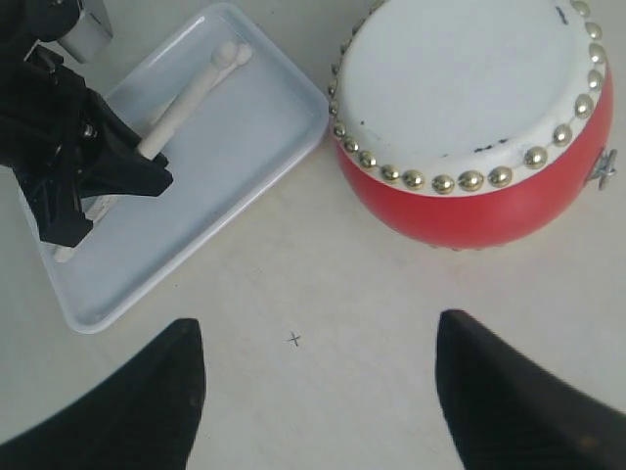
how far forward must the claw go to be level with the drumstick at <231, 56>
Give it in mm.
321mm
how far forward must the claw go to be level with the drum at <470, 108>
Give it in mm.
106mm
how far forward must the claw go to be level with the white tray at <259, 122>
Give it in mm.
279mm
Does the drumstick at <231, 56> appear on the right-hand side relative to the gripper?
nope
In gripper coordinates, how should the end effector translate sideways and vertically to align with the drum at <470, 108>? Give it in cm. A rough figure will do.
right 7cm, up 4cm
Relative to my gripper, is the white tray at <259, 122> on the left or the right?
left
